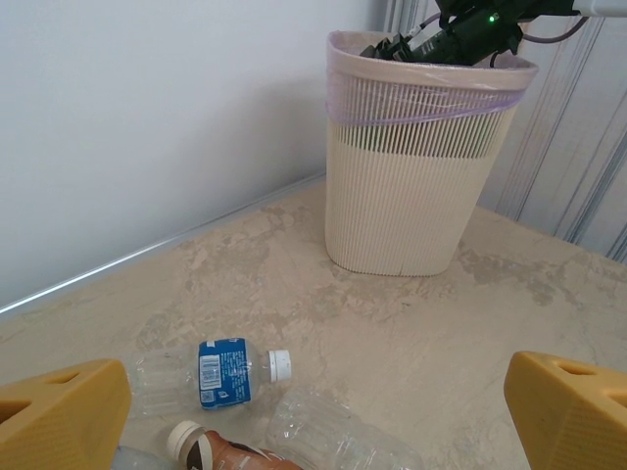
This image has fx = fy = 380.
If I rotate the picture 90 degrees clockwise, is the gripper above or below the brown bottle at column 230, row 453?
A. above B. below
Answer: B. below
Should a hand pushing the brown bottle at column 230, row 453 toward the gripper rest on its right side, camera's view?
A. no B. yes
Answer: A. no
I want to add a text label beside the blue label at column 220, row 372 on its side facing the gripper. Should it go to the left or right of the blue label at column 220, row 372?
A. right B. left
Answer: A. right
